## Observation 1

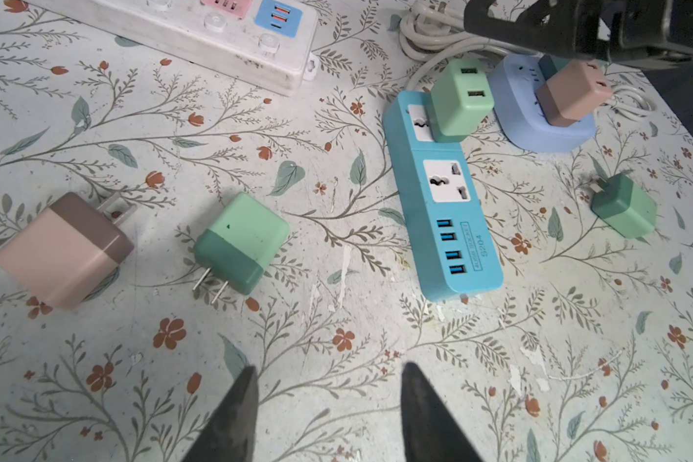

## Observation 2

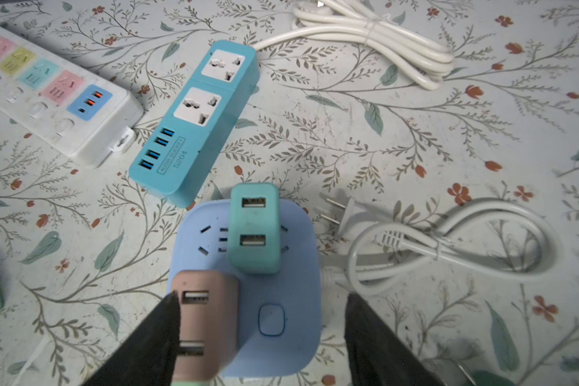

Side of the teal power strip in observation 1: right.
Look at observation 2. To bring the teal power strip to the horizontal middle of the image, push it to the right.
